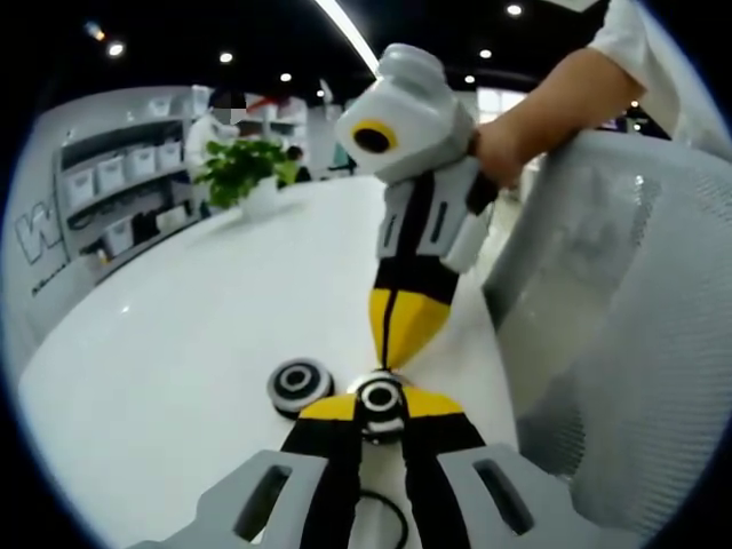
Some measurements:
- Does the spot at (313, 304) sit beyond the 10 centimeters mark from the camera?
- Yep.
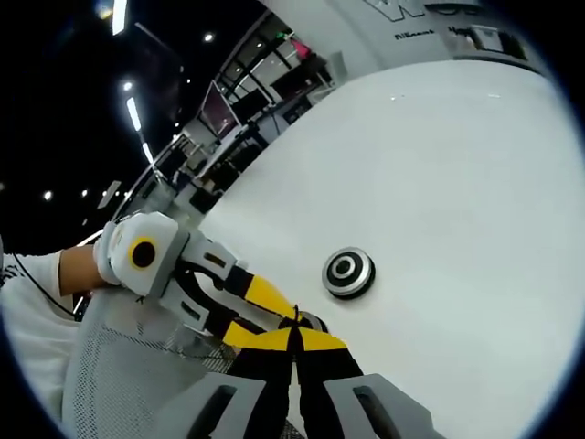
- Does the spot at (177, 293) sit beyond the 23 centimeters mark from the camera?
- Nope.
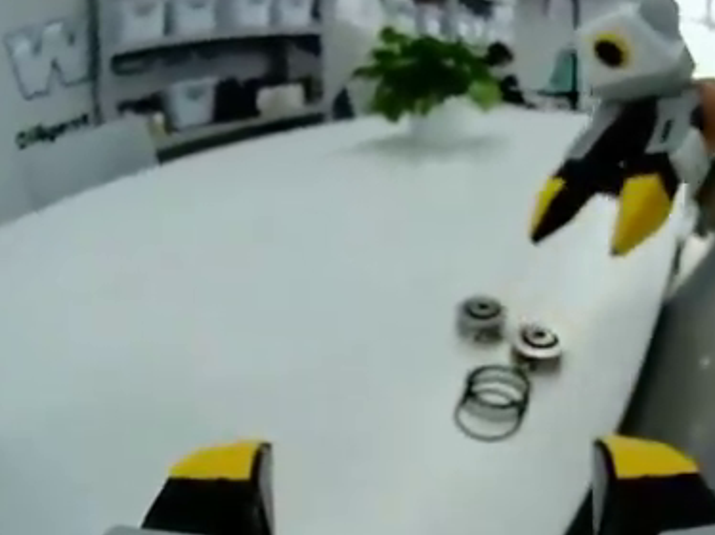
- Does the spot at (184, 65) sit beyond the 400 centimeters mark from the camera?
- Nope.
